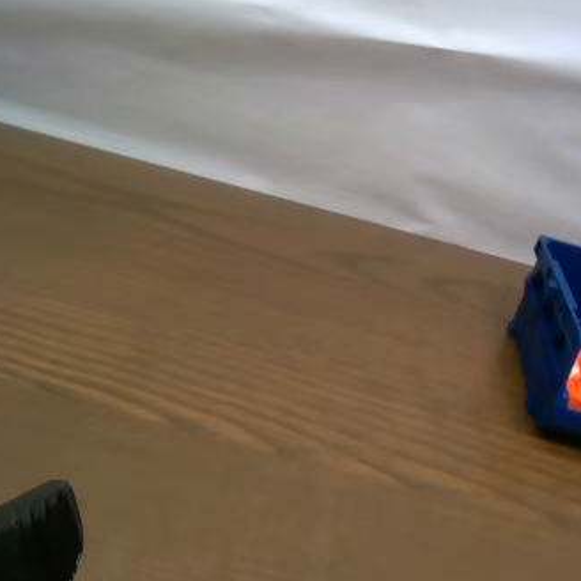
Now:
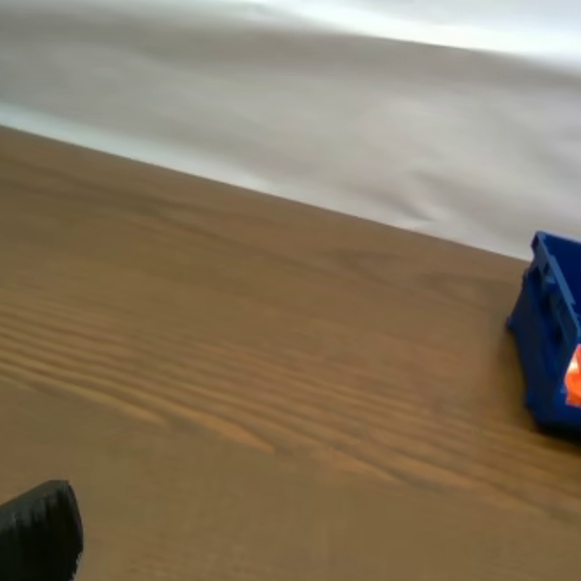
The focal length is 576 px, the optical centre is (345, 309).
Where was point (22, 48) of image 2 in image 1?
[27, 47]
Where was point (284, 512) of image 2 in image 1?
[285, 514]
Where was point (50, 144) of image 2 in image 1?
[54, 143]
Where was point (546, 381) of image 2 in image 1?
[548, 386]
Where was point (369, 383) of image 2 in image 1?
[371, 386]
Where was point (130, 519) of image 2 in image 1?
[130, 519]
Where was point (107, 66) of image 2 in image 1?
[112, 66]
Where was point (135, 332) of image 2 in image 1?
[137, 331]
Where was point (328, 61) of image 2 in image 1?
[333, 63]
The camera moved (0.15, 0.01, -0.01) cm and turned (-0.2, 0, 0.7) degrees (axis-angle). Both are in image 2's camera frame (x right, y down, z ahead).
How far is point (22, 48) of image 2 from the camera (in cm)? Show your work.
Match in image 1: (27, 47)
Lens distortion: small
With the camera's turn undone = (27, 47) rotated by (0.2, 0, -0.7) degrees = (23, 48)
Parallax in x = 23 - 22 = 1 px, too small to triangulate
Estimated depth: about 55.9 cm
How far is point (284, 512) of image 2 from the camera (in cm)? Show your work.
Match in image 1: (285, 514)
Lens distortion: small
With the camera's turn undone = (285, 514) rotated by (0.2, 0, -0.7) degrees = (288, 512)
Parallax in x = 288 - 284 = 4 px, too small to triangulate
Estimated depth: about 28.9 cm
